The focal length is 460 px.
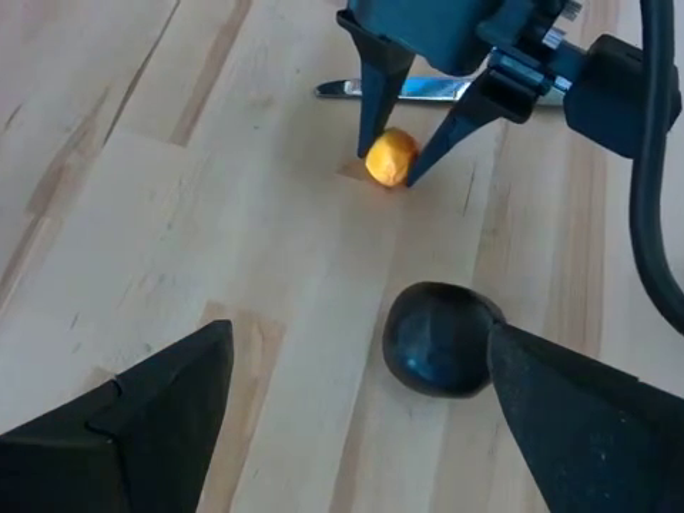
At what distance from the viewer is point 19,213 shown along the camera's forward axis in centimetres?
23.6

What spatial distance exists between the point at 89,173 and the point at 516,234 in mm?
245

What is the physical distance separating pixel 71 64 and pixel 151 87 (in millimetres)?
50

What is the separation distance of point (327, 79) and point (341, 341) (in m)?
0.164

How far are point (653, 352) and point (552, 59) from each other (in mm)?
175

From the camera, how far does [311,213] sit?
0.851 ft

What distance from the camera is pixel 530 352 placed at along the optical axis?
0.297ft

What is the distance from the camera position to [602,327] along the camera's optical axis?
0.858 ft

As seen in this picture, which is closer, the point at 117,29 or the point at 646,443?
the point at 646,443

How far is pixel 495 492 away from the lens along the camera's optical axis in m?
0.225

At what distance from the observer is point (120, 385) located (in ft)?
0.233

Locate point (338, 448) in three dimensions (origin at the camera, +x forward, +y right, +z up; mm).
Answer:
(222, -2, -93)

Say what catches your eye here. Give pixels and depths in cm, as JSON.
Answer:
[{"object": "black round fruit", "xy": [438, 338], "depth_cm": 19.8}]

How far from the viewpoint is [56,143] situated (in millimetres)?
252

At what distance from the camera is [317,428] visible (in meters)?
0.223

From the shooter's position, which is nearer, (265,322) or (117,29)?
(265,322)

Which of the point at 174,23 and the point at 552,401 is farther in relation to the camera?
the point at 174,23

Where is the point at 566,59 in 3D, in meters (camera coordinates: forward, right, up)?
(0.187, 0.089, 0.078)
